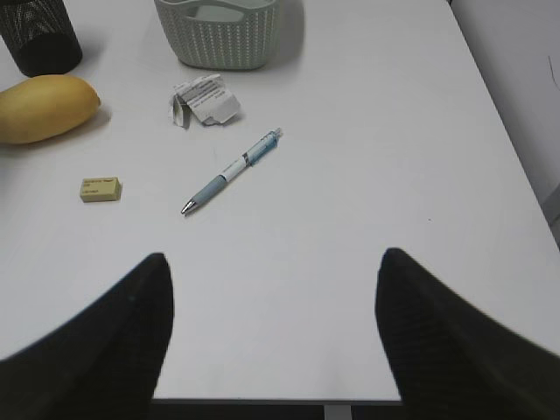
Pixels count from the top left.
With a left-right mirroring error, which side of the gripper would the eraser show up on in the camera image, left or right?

right

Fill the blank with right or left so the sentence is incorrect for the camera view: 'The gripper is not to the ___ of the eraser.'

right

